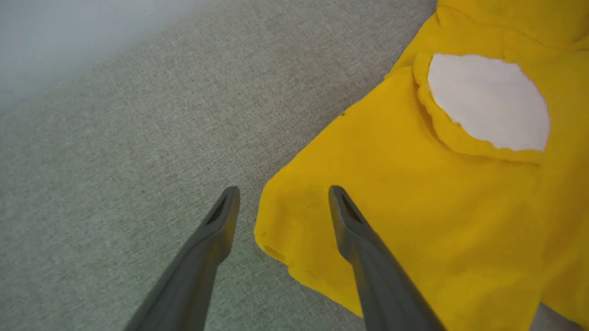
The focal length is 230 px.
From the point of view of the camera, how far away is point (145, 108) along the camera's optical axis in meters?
0.144

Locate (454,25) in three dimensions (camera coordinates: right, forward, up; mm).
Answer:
(123, 166, 102)

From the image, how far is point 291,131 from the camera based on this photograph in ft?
0.448

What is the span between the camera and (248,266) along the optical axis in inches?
4.48

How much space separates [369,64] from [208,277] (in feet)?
0.500

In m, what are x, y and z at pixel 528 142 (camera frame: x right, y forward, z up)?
(0.151, 0.138, 0.012)

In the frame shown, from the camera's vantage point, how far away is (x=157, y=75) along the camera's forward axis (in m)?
0.153

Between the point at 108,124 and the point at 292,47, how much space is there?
131 millimetres

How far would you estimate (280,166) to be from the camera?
132 millimetres

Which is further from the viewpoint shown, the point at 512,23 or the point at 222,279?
the point at 512,23

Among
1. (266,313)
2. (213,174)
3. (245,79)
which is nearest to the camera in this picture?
(266,313)

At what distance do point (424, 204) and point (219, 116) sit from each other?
13.2cm

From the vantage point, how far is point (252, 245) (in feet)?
0.383

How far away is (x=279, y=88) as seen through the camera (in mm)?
147

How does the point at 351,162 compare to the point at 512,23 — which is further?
the point at 512,23

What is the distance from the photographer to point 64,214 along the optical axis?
0.403ft

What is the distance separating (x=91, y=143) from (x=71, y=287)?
8.1 cm

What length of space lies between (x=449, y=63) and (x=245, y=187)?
161 mm

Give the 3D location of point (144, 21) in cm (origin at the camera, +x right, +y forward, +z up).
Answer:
(-16.0, 23.7, 15.0)

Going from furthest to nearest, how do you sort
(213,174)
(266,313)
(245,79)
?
1. (245,79)
2. (213,174)
3. (266,313)

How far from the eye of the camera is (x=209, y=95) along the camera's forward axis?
0.146m

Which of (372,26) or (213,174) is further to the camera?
(372,26)

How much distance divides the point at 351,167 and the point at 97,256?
0.477 ft
